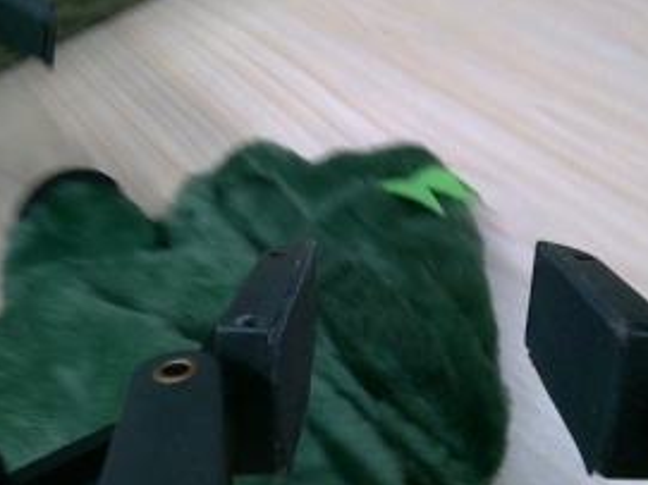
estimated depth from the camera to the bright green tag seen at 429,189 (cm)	17
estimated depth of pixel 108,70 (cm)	29
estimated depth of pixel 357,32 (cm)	28
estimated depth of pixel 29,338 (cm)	15
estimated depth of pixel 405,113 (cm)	24
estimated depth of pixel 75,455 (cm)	7
